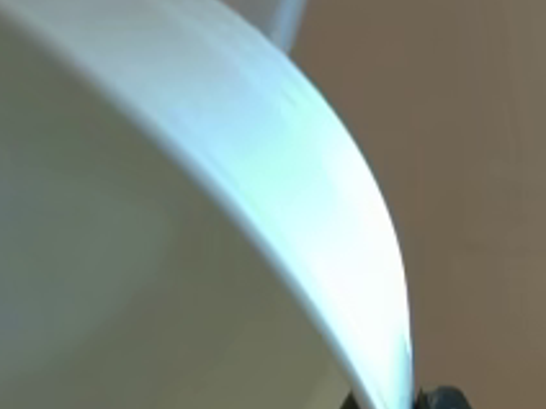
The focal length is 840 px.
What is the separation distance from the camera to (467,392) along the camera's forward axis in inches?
42.58

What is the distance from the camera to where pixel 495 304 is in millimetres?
917

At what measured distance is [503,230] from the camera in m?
0.82

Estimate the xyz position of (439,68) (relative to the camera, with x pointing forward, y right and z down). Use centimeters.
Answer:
(68.0, 13.9, -11.4)

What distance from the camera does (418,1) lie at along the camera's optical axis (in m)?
0.64

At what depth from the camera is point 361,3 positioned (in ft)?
2.13

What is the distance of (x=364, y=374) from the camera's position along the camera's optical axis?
7.8 cm

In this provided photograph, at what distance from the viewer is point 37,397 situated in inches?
5.54

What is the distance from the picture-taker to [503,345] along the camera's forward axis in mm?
977

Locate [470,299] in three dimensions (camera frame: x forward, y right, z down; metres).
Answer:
(0.919, 0.219, 0.105)

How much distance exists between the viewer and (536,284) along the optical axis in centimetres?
87.1

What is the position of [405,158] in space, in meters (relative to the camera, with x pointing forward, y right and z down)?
(0.773, 0.125, -0.043)
